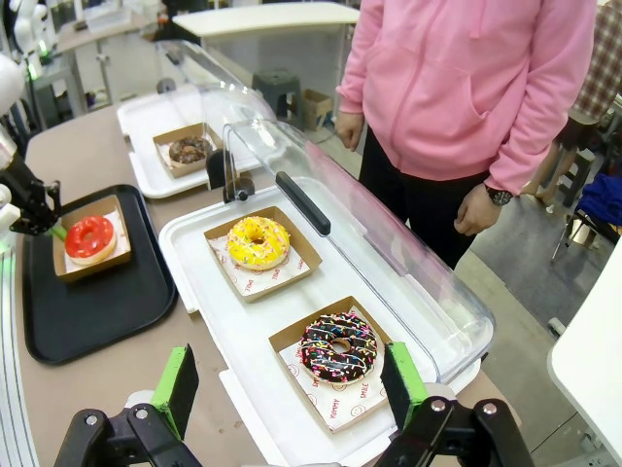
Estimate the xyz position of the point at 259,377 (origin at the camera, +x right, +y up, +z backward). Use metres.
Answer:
(-0.064, -0.168, -0.409)

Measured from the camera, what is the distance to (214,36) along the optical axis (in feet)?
4.963

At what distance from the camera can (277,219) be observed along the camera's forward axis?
0.575 m

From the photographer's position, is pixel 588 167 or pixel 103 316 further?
pixel 588 167

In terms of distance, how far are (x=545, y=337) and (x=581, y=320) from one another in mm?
1142

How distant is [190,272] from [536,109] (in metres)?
0.596

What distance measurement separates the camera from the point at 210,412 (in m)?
0.375

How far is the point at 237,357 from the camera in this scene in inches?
16.67

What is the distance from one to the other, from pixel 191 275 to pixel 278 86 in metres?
2.231

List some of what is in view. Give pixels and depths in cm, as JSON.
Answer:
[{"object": "yellow donut", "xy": [258, 242], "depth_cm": 53.4}, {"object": "white display tray", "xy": [186, 253], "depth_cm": 53.3}, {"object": "red donut", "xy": [90, 236], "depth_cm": 49.8}, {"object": "chocolate donut", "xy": [337, 348], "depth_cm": 41.4}]

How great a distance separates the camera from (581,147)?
1.725 meters

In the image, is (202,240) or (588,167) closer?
(202,240)

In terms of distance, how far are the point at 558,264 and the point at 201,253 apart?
2.008 metres

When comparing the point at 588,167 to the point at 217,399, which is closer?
the point at 217,399

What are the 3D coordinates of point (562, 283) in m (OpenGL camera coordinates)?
(1.399, -0.240, -1.608)

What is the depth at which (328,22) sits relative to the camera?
176.2 cm

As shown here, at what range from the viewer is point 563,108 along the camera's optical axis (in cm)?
42.4

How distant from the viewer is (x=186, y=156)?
26.62 inches
